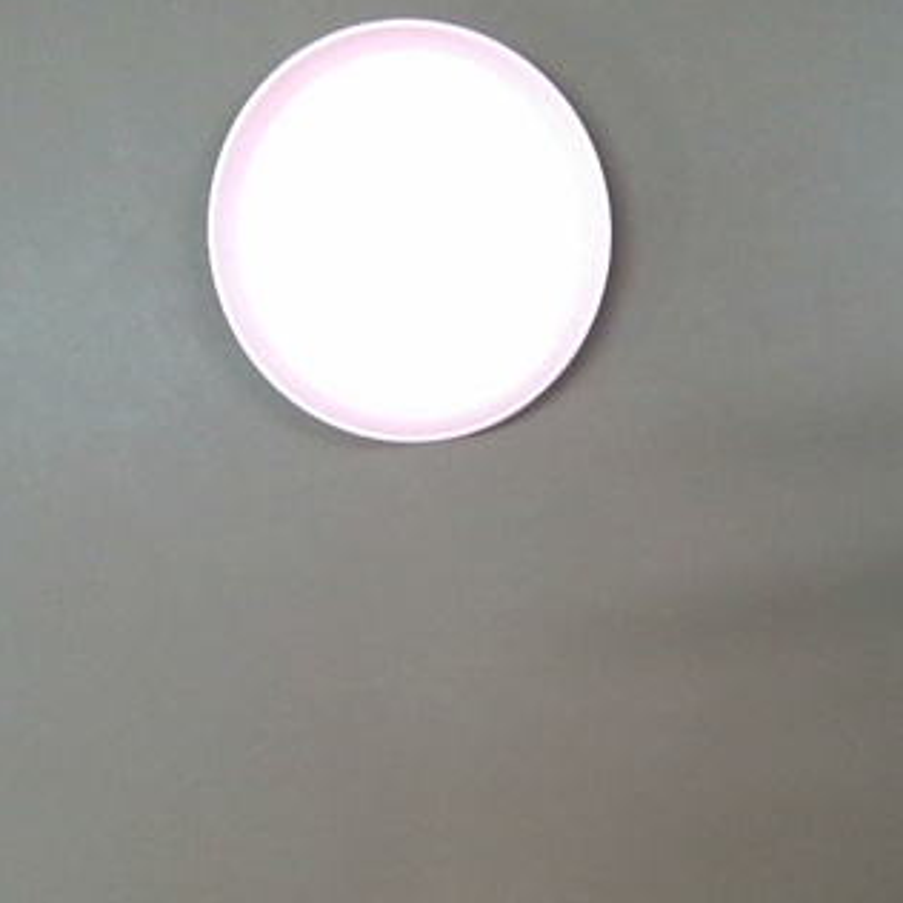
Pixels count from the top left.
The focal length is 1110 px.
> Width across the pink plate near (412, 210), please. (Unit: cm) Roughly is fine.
Probably around 20 centimetres.
